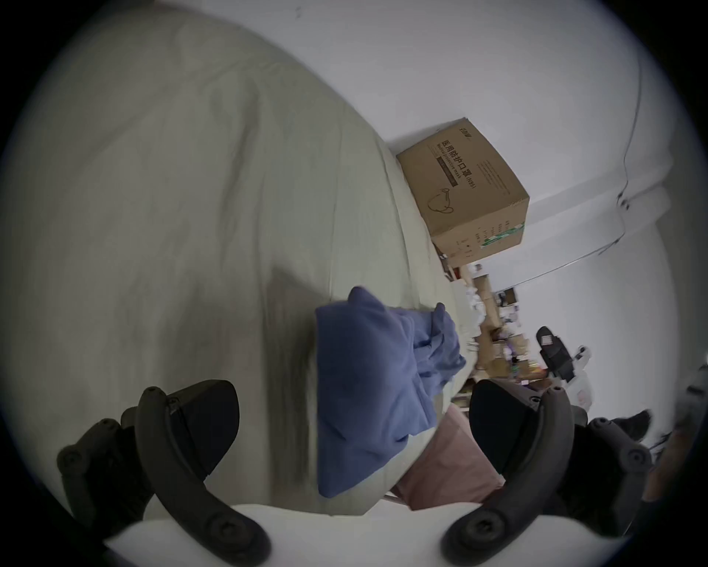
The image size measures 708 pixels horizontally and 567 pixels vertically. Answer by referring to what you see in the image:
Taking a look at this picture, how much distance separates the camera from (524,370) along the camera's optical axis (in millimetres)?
1953

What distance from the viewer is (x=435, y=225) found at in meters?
0.869

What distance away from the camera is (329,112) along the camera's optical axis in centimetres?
43.4

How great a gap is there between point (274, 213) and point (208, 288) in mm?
97

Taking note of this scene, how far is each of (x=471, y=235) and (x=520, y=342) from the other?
230.8 cm

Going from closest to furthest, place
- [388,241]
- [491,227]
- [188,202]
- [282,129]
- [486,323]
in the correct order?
[188,202], [282,129], [388,241], [491,227], [486,323]

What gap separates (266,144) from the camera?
0.649ft

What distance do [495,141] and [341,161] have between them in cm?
132.2

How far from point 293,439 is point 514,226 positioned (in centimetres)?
117.9

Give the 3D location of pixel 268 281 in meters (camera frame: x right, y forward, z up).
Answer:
(-0.065, 0.152, 0.003)

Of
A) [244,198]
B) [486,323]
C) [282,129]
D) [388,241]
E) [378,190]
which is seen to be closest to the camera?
[244,198]

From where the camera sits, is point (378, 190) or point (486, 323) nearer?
point (378, 190)

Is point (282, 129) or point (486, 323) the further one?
point (486, 323)

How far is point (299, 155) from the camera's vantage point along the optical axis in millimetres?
245

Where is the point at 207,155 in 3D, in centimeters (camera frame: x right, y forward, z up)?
(-12.8, 13.1, 11.2)

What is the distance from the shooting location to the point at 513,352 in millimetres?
2130

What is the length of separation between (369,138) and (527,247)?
325.8 cm

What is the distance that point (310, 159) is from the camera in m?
0.265

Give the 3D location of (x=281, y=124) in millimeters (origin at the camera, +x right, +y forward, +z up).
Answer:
(-106, 237, 234)

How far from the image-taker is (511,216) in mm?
746

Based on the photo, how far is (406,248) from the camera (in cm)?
47.0

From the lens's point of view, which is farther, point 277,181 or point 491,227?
point 491,227

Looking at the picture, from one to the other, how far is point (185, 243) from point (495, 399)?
183 mm
